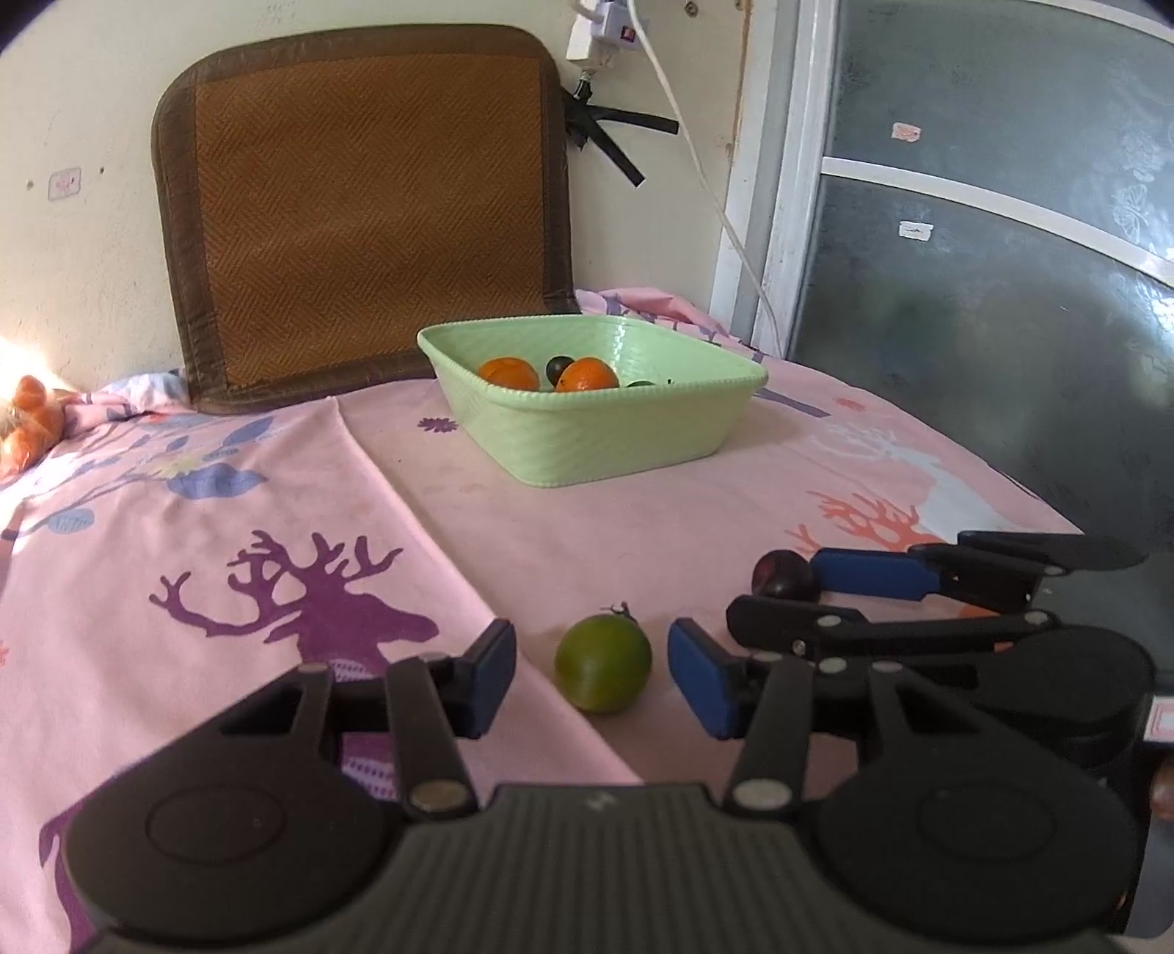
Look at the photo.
Would a 0.04 metres slot accommodate the green fruit widthwise?
Yep.
depth of the cloth
Approximately 0.243 metres.
